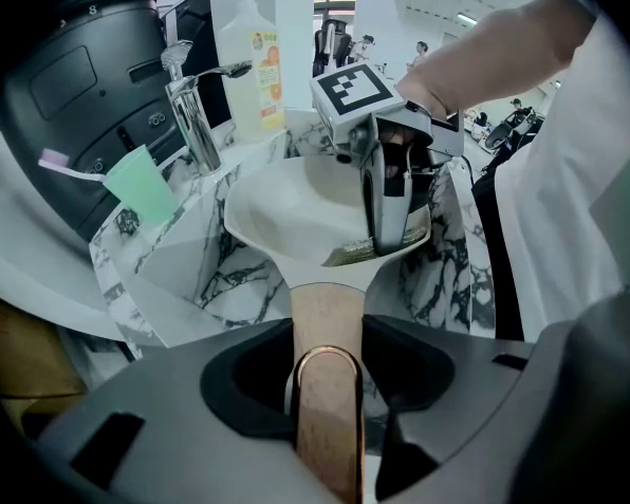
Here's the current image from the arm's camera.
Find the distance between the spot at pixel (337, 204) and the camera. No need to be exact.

Close to 14 inches.

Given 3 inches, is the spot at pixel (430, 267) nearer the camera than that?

No

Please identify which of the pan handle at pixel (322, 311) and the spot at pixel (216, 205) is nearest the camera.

the pan handle at pixel (322, 311)

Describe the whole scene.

A pale pan with a wooden handle is held over a marble-patterned sink by the gripper nearest the camera. A person in white reaches in from the right with another gripper bearing a black-and-white marker. A faucet, a bottle and a green cup with a toothbrush stand on the left, and other people are visible in the background.

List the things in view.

Pan, two grippers, faucet, bottle, green cup, toothbrush, marble-patterned sink, person's arm, people in background

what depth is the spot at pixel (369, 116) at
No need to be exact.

Looks like 4 inches.

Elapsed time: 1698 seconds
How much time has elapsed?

The elapsed time is 1698 seconds.

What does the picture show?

A gripper holds a pale pan by its wooden handle at a marble-patterned sink, while a person works a second handheld gripper inside the pan.

